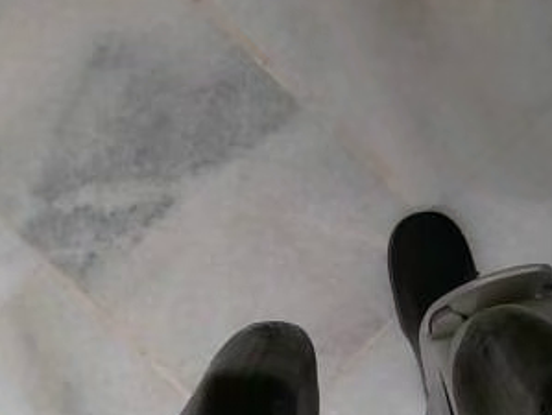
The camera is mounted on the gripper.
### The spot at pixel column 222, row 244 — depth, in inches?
26.0 in

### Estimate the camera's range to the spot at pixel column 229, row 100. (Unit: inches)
26.1 in

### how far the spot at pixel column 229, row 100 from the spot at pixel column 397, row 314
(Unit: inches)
9.2 in

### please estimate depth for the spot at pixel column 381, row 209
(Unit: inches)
25.3 in

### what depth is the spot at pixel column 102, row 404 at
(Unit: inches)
26.5 in

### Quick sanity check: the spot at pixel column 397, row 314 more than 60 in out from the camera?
Nope

